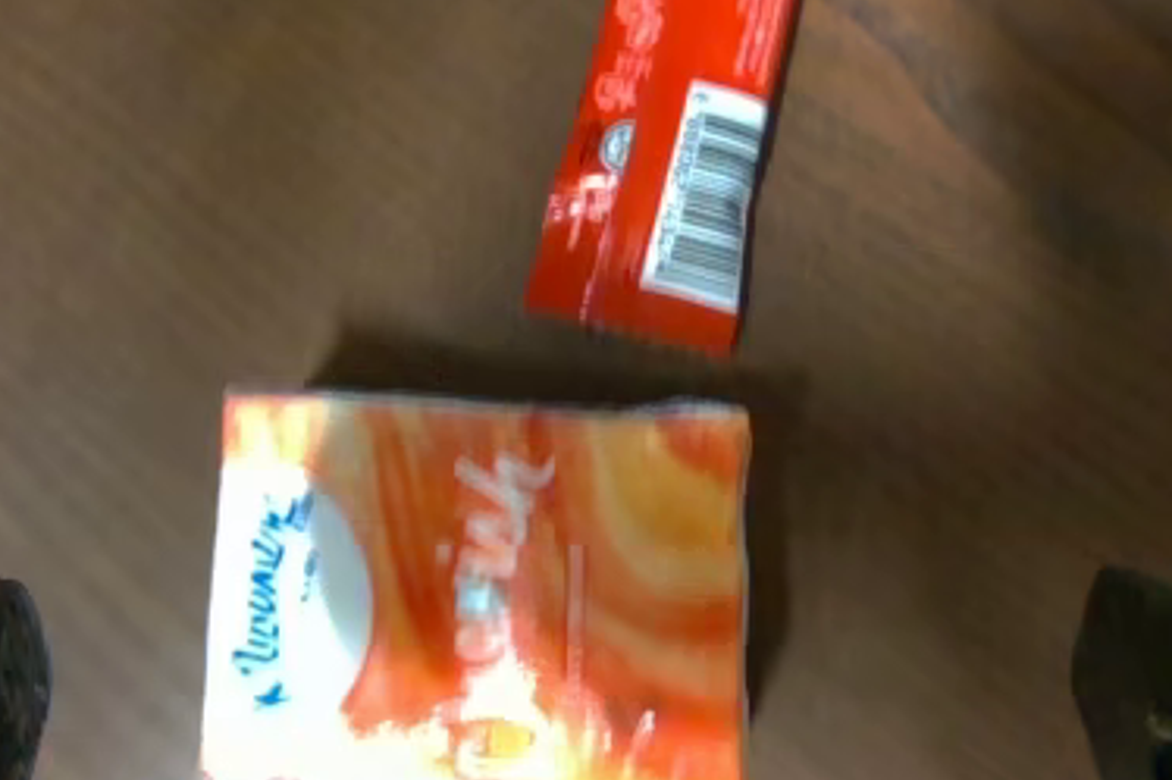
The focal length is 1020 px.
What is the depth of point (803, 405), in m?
0.160
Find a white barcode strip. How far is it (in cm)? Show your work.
Position in the image: (712, 183)
Opposite edges: (688, 298), (739, 94)
Apparent size = sqrt((739 - 688)^2 + (298 - 94)^2) = 210 px
Real size: about 3.3 cm
Distance = focal length * real size / apparent size = 1020 * 3.3 / 210 = 16.0 cm
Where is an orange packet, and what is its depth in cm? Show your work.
Position in the image: (481, 584)
Opposite edges: (213, 592), (743, 611)
Apparent size = sqrt((743 - 213)^2 + (611 - 592)^2) = 530 px
Real size: about 7.0 cm
Distance = focal length * real size / apparent size = 1020 * 7.0 / 530 = 13.5 cm
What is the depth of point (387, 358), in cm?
16.9
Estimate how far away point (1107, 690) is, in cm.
8.1
